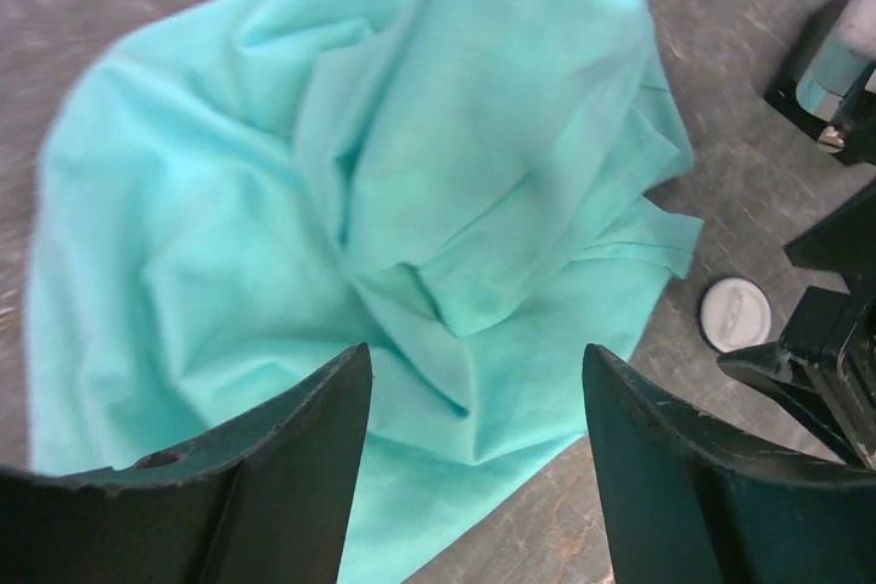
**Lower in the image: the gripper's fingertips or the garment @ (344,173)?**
the gripper's fingertips

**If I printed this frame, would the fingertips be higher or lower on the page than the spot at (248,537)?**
higher

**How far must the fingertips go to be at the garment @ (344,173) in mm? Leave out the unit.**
90

